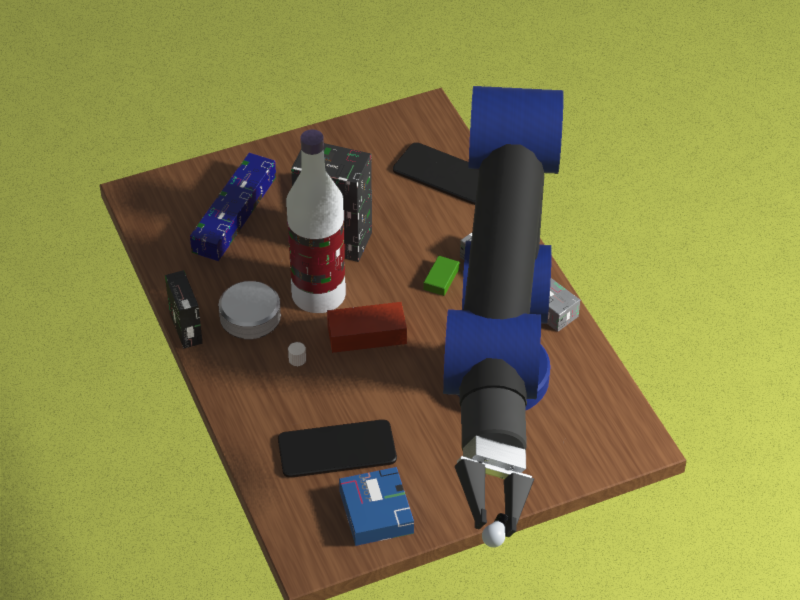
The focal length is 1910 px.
depth from camera for the cap near 297,354
Answer:
2.60 metres
Depth to the point at 225,150, please.
Answer:
2.90 metres
What is the Euclidean distance between the cap near 297,354 and the phone near 336,448?
Answer:
0.16 metres
Estimate the distance from the camera to the bottle near 316,232.
Answer:
2.56 metres
